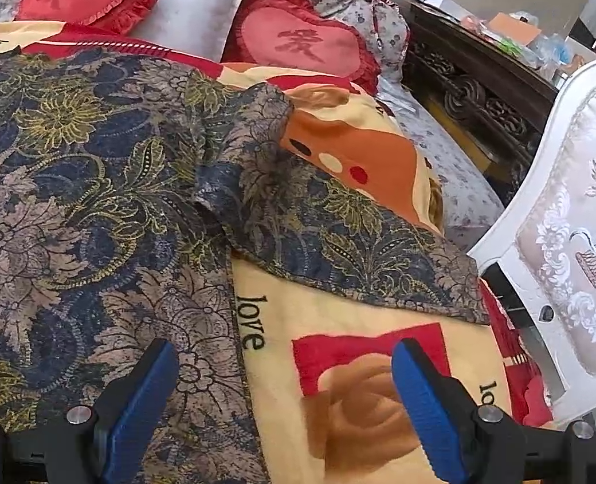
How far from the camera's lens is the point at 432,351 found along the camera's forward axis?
12.43 inches

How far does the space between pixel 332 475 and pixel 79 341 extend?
20.0 cm

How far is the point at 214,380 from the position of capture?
218 mm

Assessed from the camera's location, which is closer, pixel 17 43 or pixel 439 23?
pixel 17 43

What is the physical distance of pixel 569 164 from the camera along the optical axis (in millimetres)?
443

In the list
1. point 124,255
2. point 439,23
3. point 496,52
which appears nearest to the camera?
point 124,255

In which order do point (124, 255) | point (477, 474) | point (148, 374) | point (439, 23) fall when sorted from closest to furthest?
point (477, 474), point (148, 374), point (124, 255), point (439, 23)

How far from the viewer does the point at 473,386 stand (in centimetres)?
29.7

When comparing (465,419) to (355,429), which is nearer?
(465,419)

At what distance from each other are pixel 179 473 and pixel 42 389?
9.8cm

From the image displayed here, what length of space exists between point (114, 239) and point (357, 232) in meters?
0.243

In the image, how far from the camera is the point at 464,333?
0.335 metres

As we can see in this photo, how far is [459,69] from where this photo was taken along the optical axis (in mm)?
1030

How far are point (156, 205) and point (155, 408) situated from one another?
0.749 feet

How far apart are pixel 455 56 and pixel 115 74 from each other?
3.694ft

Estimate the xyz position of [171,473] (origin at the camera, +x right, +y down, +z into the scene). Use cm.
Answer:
(-7.1, 13.2, 15.9)

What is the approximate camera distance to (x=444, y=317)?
0.343 m

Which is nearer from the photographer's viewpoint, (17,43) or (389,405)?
(389,405)

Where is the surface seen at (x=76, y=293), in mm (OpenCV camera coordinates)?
(-153, 35, 209)

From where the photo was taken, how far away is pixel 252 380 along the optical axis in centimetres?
23.9

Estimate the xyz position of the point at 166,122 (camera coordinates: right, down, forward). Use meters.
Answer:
(-0.134, -0.123, 0.331)

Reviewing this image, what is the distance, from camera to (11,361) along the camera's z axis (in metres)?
0.160

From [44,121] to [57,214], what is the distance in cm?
13.0
